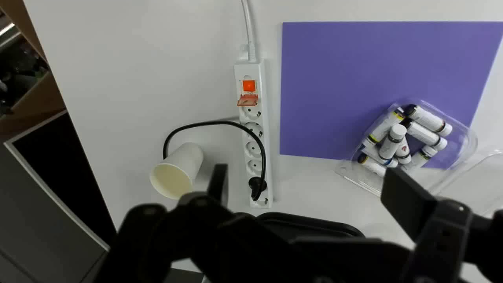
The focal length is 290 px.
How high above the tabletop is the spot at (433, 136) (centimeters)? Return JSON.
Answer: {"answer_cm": 2.8}
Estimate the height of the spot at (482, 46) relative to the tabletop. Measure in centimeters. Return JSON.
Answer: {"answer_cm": 0.0}
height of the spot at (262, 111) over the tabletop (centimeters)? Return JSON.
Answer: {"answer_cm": 3.7}
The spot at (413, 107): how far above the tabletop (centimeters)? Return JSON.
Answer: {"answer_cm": 2.0}
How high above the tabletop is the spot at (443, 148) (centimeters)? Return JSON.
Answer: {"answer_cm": 2.6}
